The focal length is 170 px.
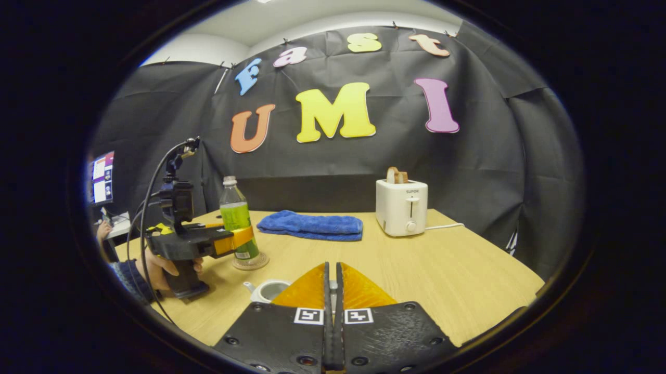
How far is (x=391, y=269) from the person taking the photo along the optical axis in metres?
0.283

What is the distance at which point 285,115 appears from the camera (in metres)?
0.733

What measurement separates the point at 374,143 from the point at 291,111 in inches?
17.96

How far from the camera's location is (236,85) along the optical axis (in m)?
0.809

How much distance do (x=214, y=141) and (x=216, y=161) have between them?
0.166 m

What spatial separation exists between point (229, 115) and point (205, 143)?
0.281 m

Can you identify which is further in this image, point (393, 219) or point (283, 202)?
point (283, 202)

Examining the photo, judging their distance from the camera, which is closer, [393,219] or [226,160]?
[393,219]

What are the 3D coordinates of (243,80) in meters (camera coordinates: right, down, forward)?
(-0.671, -0.922, 0.801)

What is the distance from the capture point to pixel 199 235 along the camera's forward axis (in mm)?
186

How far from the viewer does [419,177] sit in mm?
617

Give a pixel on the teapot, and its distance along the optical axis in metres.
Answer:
(268, 289), 0.167 metres

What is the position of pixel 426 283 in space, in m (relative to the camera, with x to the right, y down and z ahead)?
(0.159, 0.182, 0.215)

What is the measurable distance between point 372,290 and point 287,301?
5.5 cm

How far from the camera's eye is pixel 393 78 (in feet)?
1.849

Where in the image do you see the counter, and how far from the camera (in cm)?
[442, 270], 23.8 cm

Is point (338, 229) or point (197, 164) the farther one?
point (197, 164)

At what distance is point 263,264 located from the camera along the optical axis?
30.3 cm

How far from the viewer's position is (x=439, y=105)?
496mm
